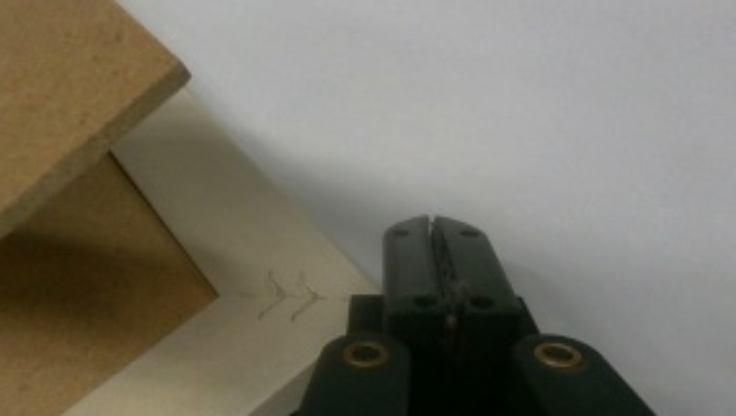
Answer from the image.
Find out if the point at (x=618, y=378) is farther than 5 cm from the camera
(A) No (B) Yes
(B)
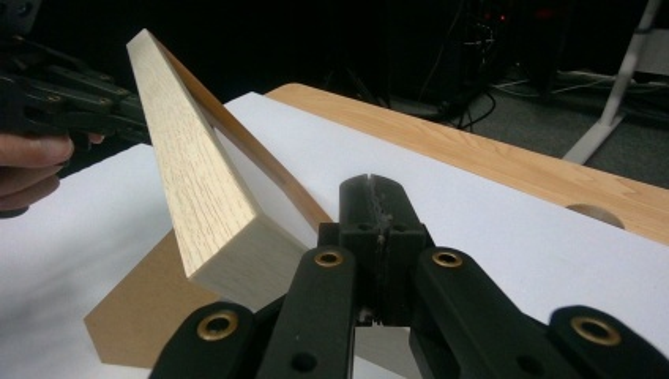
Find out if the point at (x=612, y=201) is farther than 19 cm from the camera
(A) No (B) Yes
(B)
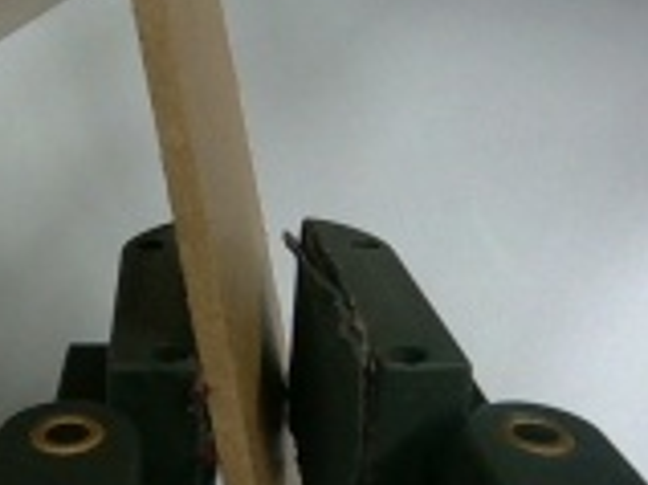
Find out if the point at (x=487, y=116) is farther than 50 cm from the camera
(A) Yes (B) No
(B)
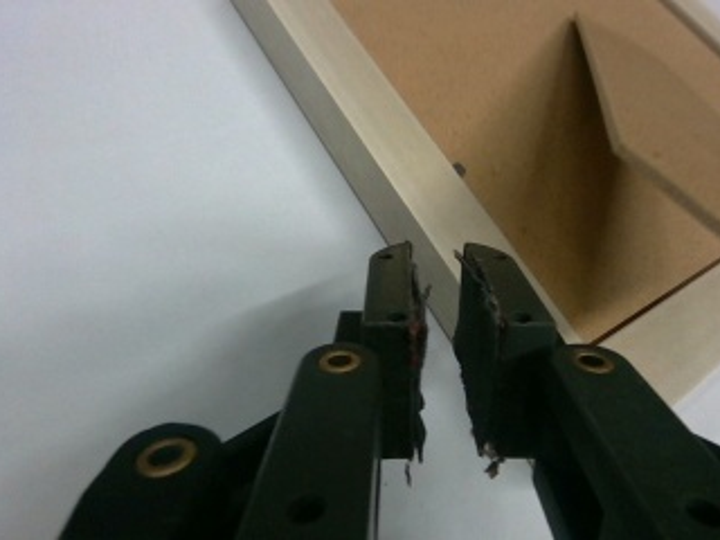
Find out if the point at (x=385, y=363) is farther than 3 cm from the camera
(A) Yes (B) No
(A)
